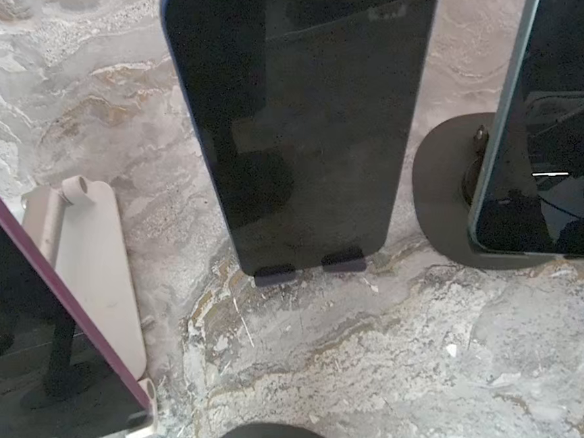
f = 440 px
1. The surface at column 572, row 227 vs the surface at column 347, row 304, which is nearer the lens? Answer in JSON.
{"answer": "surface at column 572, row 227"}
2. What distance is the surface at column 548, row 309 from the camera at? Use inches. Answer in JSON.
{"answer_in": 9.2}
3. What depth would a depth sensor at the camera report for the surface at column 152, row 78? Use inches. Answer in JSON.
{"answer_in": 10.9}
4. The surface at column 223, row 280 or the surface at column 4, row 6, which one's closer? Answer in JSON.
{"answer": "surface at column 223, row 280"}
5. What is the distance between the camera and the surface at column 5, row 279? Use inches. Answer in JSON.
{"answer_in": 5.7}
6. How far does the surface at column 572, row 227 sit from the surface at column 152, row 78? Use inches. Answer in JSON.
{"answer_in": 9.3}
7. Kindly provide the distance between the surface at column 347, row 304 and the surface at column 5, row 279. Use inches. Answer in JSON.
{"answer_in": 6.3}
